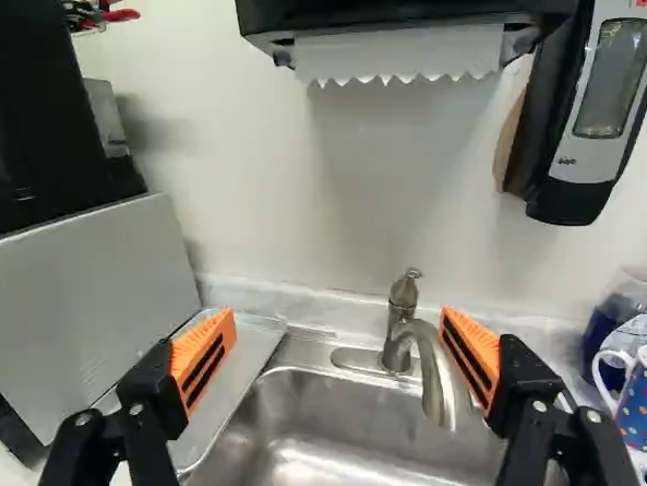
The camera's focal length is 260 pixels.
* **the surface at column 153, row 110 depth estimate:** 55.7 cm
* **estimated 3D distance, the faucet at pixel column 434, row 364 to the surface at column 284, row 146:** 44.1 cm
* **lens-to-surface at column 433, row 227 distance:** 49.1 cm
* **lens-to-sink basin at pixel column 347, row 446 distance:** 52.0 cm
